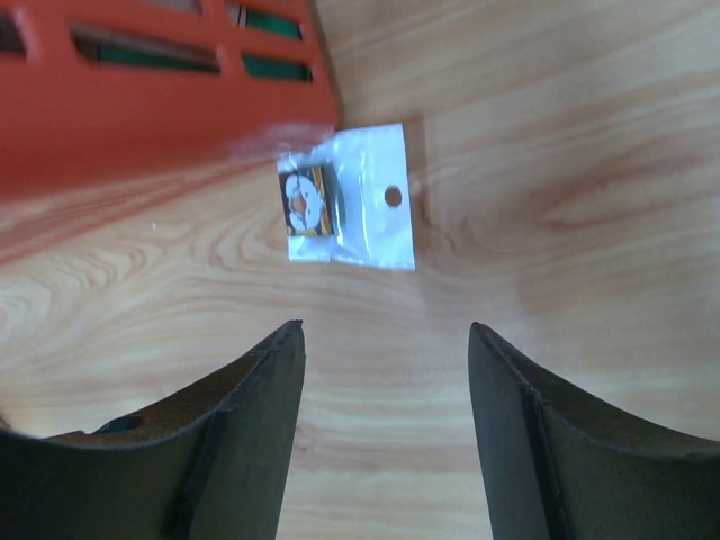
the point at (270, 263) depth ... 22.6cm.
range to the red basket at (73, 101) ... 8.9cm.
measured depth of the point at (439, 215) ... 18.0cm.
